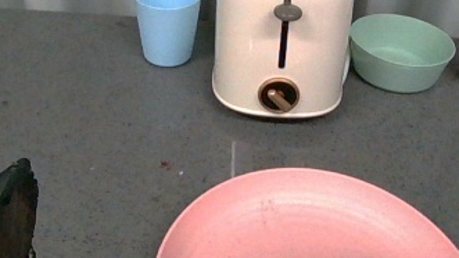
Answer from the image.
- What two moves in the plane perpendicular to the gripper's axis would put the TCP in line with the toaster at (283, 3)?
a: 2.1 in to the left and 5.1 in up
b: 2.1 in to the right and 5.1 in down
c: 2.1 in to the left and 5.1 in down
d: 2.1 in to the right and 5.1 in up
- b: 2.1 in to the right and 5.1 in down
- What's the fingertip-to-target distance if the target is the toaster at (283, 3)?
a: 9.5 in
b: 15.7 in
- b: 15.7 in
